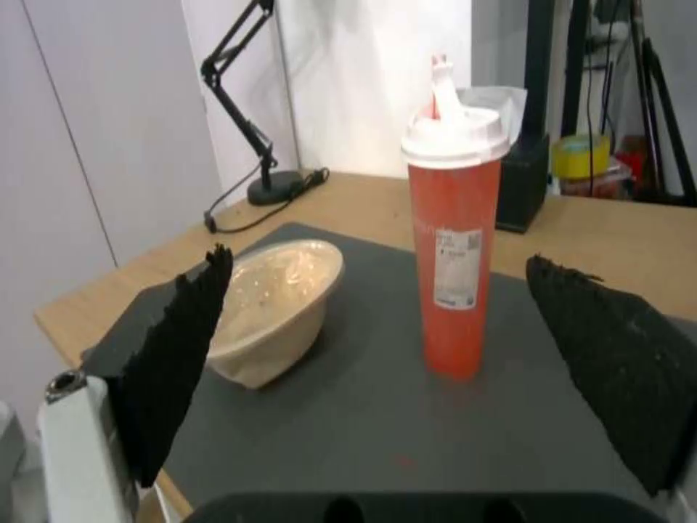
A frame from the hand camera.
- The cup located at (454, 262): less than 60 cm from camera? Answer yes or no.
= yes
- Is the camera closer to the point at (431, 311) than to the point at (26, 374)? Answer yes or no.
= yes
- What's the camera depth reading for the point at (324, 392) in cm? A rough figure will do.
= 37
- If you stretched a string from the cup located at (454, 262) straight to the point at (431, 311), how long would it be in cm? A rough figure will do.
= 5
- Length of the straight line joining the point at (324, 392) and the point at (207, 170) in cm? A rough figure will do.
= 106
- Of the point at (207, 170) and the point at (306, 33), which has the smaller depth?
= point at (306, 33)
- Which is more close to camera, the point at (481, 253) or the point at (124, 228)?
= point at (481, 253)
